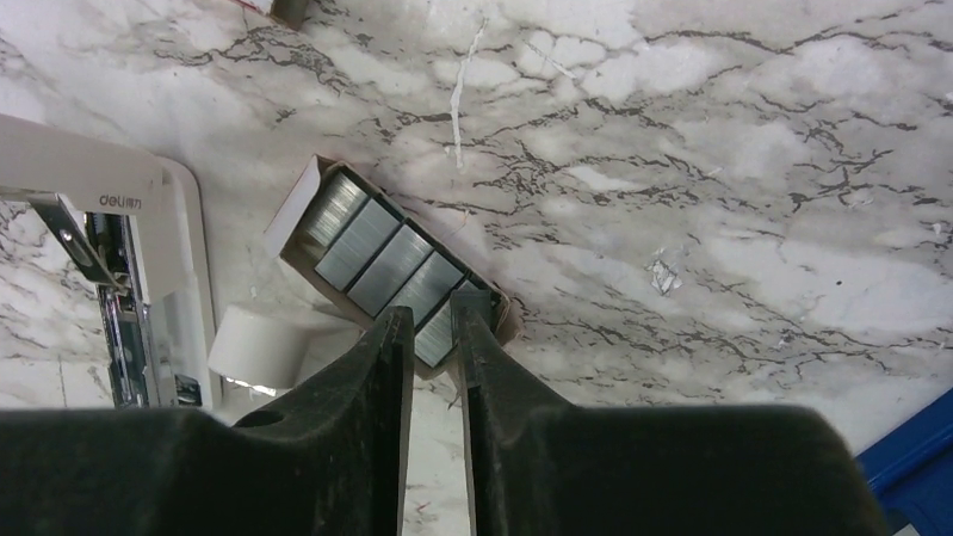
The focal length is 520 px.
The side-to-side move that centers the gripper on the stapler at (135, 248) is 9 centimeters left.
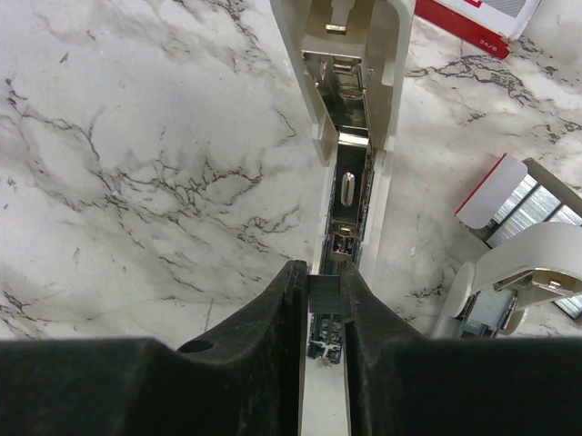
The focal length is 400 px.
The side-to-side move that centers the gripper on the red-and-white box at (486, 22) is 6 centimeters right.
